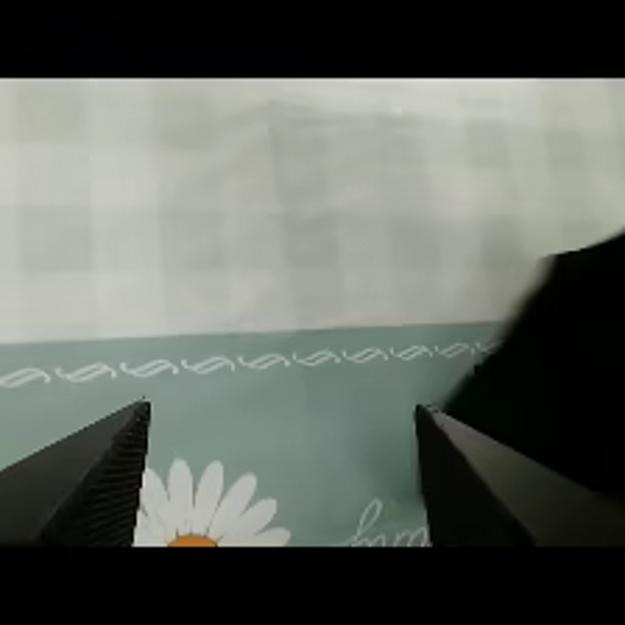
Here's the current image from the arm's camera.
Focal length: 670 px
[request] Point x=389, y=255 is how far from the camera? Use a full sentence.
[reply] Relative to the camera, point x=389, y=255 sits at a depth of 45.0 cm.
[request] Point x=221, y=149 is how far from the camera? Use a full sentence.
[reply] Relative to the camera, point x=221, y=149 sits at a depth of 42.1 cm.
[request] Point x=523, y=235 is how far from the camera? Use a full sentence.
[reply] Relative to the camera, point x=523, y=235 sits at a depth of 49.6 cm.
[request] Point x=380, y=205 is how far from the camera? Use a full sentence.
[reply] Relative to the camera, point x=380, y=205 sits at a depth of 45.6 cm.
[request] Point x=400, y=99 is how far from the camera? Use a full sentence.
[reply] Relative to the camera, point x=400, y=99 sits at a depth of 48.2 cm.
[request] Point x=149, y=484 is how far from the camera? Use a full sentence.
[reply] Relative to the camera, point x=149, y=484 sits at a depth of 36.1 cm.
